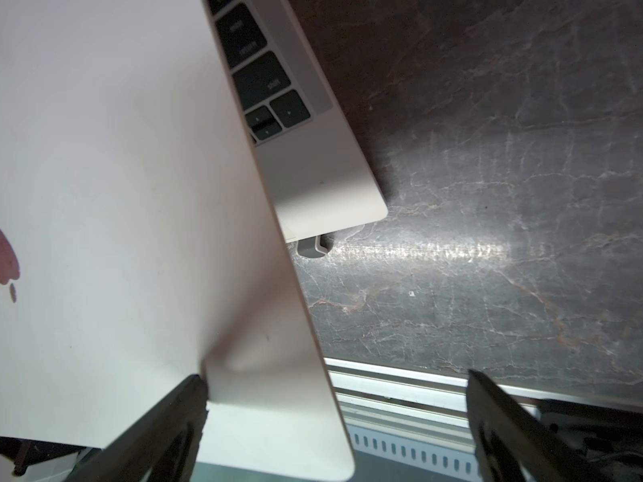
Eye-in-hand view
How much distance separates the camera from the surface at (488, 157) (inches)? 7.1 inches
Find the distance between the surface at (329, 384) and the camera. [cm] 8.3 centimeters
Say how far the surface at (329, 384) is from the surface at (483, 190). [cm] 17.2 centimeters
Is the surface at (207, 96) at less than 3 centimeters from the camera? nope
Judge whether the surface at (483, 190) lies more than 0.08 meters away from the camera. yep
